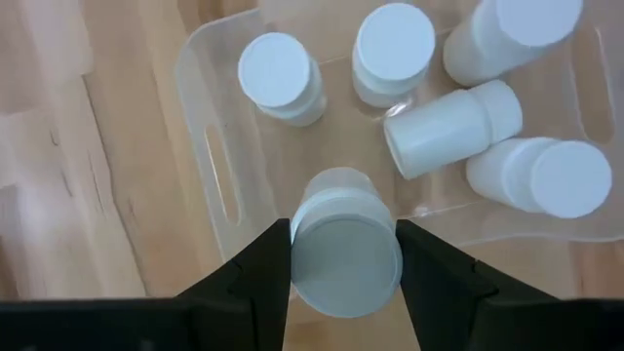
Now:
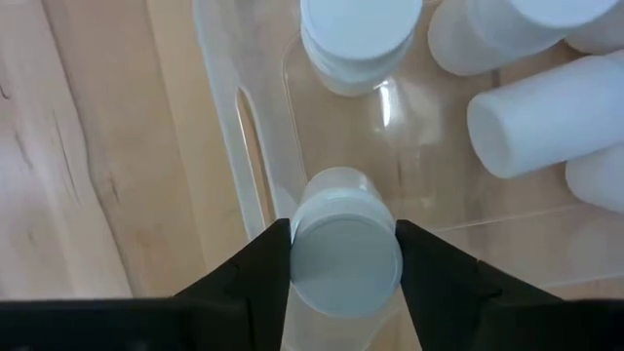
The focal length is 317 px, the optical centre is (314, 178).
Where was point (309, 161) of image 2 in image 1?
[275, 178]
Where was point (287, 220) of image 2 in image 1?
on the gripper
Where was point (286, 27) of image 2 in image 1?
hidden
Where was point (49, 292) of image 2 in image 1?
[83, 294]
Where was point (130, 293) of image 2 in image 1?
[144, 294]
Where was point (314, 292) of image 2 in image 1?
moved
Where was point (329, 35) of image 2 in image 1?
[258, 95]
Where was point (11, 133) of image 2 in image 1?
[58, 172]
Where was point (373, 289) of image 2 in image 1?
moved
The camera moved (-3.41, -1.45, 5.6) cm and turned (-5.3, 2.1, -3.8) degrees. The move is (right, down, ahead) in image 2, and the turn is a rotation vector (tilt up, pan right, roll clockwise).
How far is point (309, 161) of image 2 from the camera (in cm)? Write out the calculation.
Match in image 1: (275, 178)
Lens distortion: small
Corrected for the turn = (275, 178) rotated by (5.3, -2.1, 3.8) degrees = (264, 146)
Parallax in x = 264 - 309 = -45 px
Pixels from centre = 264 - 314 = -50 px
Depth = (focal length * move right - pixels from centre * move ahead) / parallax = (317 * (-3.41) - (-50) * 5.6) / (-45) = (-1080.97 - (-280)) / (-45) = -800.97 / (-45) = 17.8 cm
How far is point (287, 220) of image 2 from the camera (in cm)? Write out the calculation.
Match in image 1: it moves with the camera, so can't triangulate
Depth: about 10.7 cm
